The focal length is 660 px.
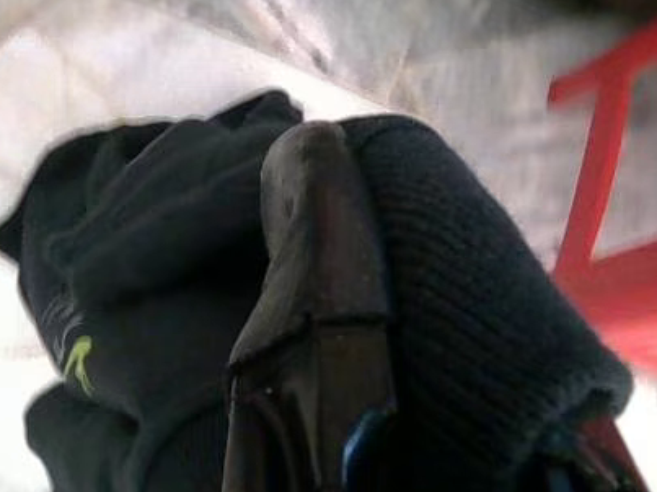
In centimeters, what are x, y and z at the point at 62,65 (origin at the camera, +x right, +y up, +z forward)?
(-28.2, 19.1, 68.1)

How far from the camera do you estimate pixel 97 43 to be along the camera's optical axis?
0.69 metres

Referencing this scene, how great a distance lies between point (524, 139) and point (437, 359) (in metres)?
0.75

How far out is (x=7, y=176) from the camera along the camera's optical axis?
64.9cm

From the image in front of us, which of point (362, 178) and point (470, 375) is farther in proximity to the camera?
point (362, 178)

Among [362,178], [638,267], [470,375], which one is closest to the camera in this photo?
[470,375]

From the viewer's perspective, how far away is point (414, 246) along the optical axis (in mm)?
70

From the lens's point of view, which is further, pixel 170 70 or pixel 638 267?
pixel 170 70

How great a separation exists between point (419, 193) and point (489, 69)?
75.0 cm

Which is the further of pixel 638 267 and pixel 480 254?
pixel 638 267

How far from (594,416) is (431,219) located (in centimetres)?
2.6

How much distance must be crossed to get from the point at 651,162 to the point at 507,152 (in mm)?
180

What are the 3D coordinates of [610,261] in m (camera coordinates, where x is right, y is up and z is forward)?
(0.238, -0.013, 0.578)

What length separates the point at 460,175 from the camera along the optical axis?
3.29 inches

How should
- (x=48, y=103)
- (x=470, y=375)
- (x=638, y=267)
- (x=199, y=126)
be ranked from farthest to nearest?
(x=48, y=103) → (x=638, y=267) → (x=199, y=126) → (x=470, y=375)

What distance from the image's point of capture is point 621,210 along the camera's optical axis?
779mm

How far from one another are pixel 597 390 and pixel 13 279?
2.164 feet

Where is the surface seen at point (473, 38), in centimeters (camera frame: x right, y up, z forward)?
(17.0, 24.4, 78.2)

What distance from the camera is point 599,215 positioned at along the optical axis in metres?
0.63

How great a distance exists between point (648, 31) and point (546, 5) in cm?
18.1

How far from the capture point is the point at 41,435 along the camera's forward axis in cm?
21.8

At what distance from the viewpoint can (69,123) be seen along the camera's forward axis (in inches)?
26.42

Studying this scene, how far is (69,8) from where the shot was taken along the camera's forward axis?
0.69 meters
